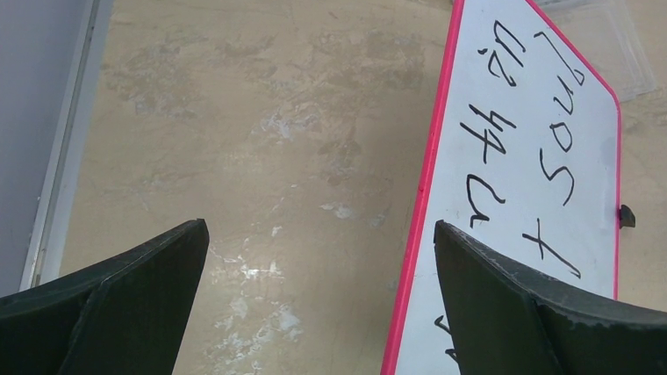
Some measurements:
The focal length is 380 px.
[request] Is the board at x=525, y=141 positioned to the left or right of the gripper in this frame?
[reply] Right
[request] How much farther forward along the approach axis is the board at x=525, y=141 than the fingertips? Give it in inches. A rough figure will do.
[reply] 5 in
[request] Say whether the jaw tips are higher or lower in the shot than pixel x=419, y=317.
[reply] Higher
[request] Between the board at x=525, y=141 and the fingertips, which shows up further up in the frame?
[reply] The board at x=525, y=141
